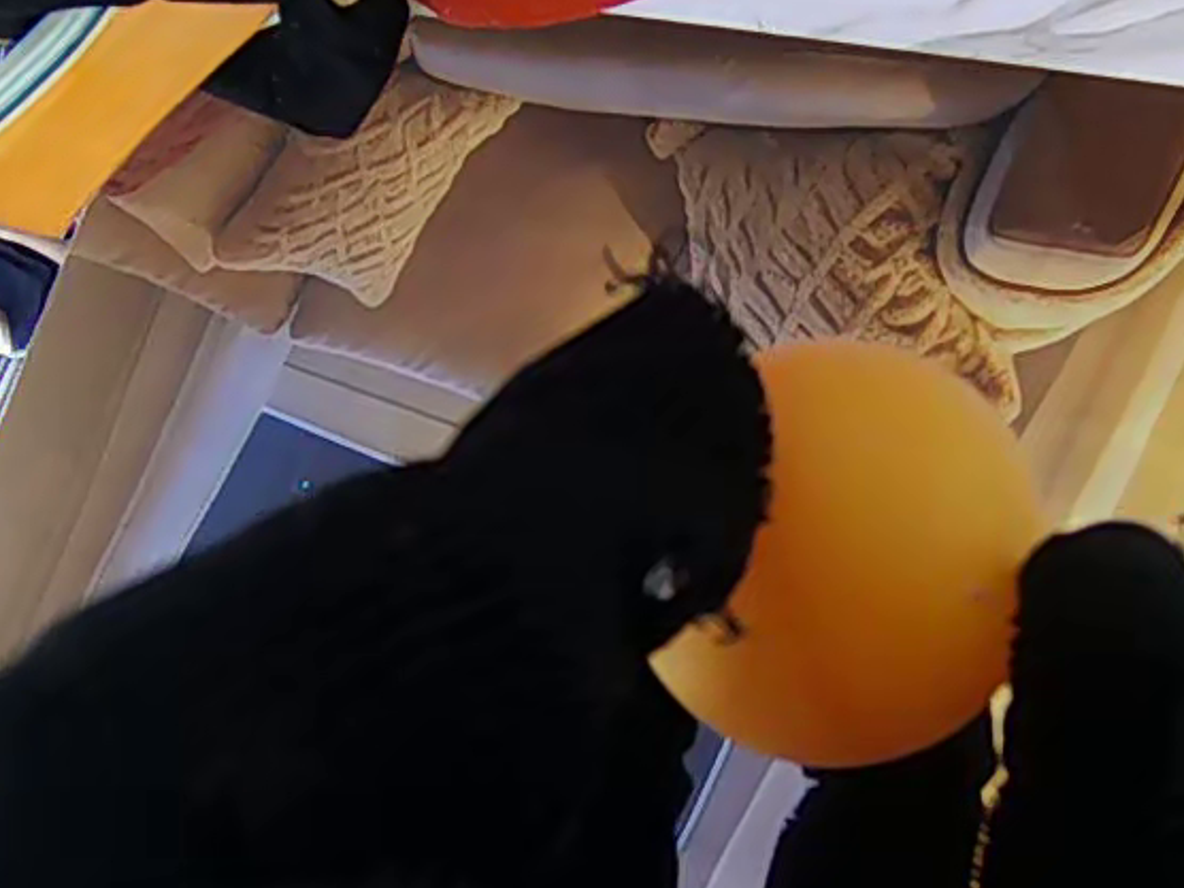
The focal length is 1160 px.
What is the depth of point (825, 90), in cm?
63.5
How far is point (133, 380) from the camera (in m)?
0.96
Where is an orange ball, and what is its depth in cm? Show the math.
Location: (852, 667)
Opposite edges: (797, 761), (934, 365)
Size in the image = sqrt((934 - 797)^2 + (761 - 365)^2) = 419 px
True size: about 4.2 cm
Distance = focal length * true size / size in the image = 1160 * 4.2 / 419 = 11.6 cm
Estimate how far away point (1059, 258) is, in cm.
55.9
